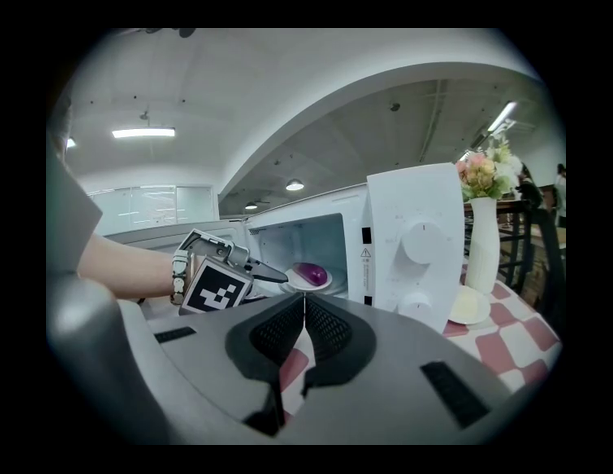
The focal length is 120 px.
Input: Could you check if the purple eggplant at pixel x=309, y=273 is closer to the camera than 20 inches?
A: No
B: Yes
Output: B: Yes
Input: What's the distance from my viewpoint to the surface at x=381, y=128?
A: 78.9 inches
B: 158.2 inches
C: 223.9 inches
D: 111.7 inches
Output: A: 78.9 inches
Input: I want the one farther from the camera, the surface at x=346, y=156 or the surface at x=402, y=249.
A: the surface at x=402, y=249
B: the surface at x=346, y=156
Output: B: the surface at x=346, y=156
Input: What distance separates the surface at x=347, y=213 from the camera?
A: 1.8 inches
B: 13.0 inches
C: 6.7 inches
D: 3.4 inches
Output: C: 6.7 inches
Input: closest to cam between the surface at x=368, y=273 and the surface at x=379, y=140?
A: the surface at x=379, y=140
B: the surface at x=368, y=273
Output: B: the surface at x=368, y=273
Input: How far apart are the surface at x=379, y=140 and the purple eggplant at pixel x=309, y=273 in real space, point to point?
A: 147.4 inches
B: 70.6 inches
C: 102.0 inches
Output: A: 147.4 inches
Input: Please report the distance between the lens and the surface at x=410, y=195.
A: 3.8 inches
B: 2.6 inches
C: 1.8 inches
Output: A: 3.8 inches
